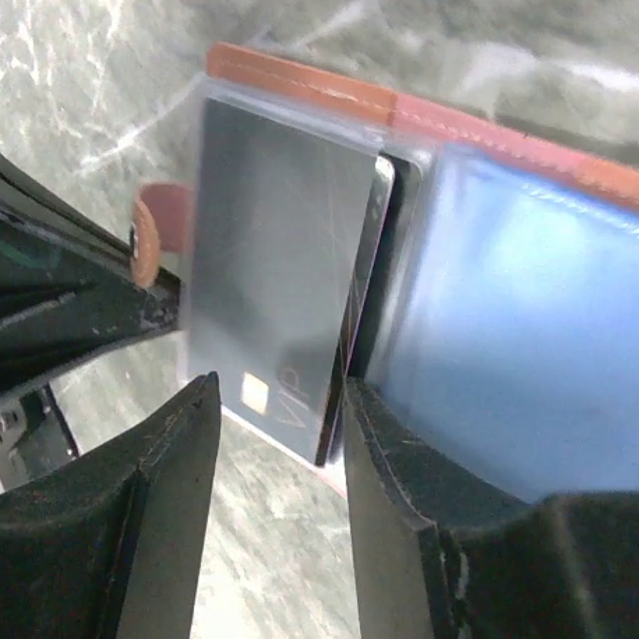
Please say whether the card holder seen at (625, 343) lies to the right of the robot's hand. (yes/no)
yes
Determine whether the gripper is lined up with the dark grey card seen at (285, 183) to a tolerance of 1.6 centimeters. (yes/no)
no
Robot, how far forward along the gripper's pointing direction is the dark grey card from your fingertips?
3.5 centimeters
